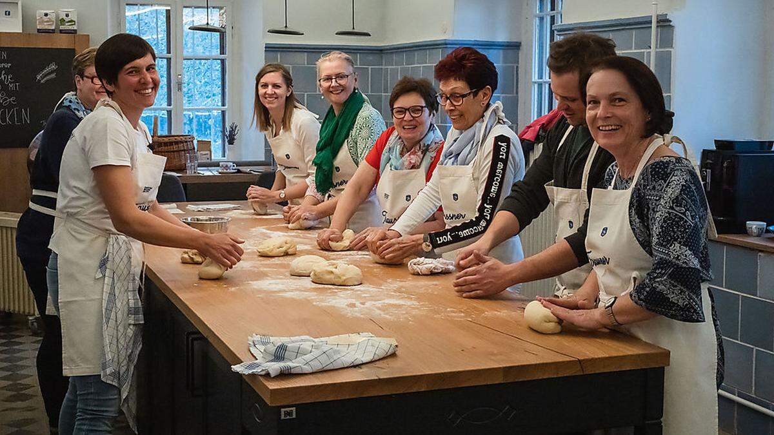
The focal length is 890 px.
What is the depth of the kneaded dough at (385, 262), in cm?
316.6
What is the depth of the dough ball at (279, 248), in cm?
333.9
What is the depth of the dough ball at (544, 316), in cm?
217.4
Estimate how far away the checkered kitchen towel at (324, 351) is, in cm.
188.7
